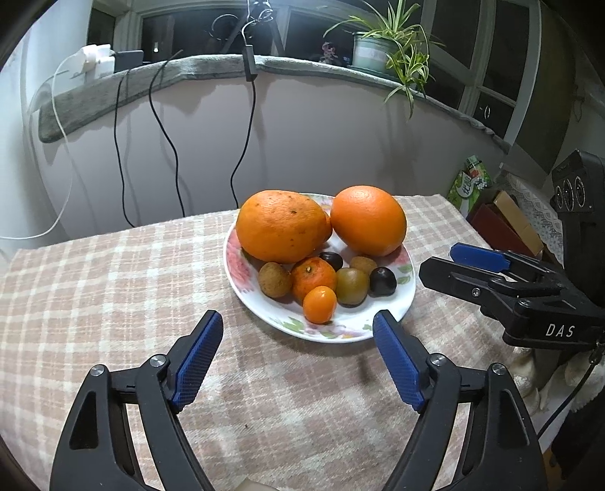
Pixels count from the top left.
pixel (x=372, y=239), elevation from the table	0.05 metres.
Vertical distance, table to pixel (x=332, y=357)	0.00 metres.
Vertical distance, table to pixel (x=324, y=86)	0.14 metres.
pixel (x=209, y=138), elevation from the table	0.04 metres.
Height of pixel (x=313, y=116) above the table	0.08 metres.
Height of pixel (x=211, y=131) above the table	0.05 metres.
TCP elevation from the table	0.06 metres.
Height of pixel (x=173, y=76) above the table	0.16 metres.
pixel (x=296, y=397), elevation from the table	0.00 metres.
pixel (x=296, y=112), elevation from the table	0.09 metres.
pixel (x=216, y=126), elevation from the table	0.06 metres.
